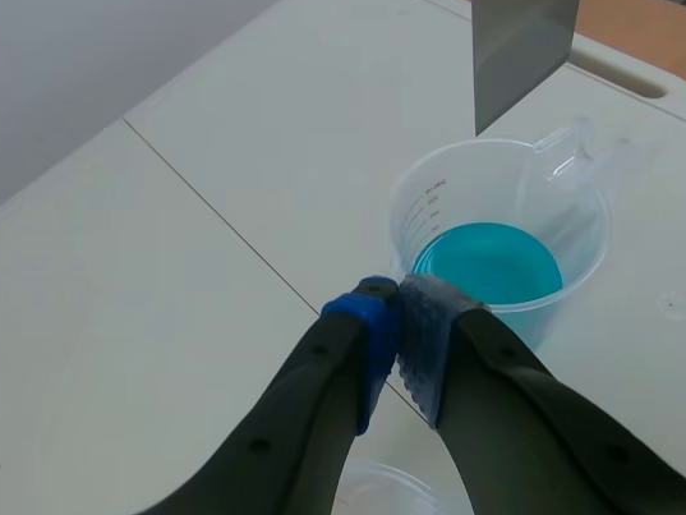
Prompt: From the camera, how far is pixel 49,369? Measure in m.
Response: 0.321 meters

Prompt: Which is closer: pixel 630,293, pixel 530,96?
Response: pixel 630,293

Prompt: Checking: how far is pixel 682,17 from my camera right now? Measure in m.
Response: 0.677 meters

